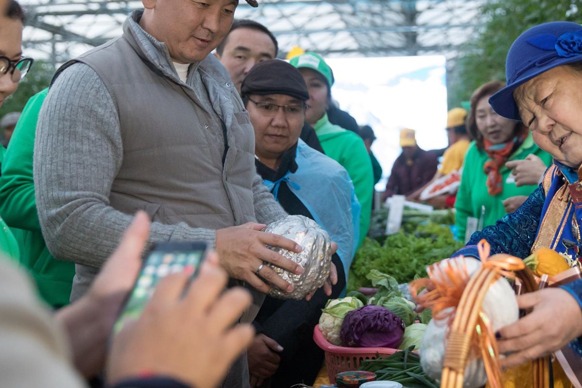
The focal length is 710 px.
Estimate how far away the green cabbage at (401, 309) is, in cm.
269.5
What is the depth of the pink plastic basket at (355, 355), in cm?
222.5
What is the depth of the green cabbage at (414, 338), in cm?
241.0
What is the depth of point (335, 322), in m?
2.50
